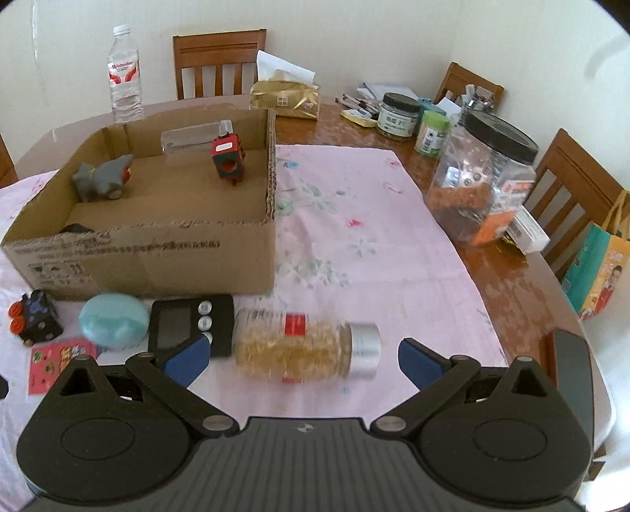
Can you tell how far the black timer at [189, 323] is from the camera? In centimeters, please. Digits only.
20.7
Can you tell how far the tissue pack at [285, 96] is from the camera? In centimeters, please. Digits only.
47.1
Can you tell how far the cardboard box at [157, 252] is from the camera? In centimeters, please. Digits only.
18.3
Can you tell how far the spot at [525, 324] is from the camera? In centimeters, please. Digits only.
24.6
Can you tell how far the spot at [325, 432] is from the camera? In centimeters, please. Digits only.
5.4
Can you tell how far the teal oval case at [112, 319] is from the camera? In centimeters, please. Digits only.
17.8
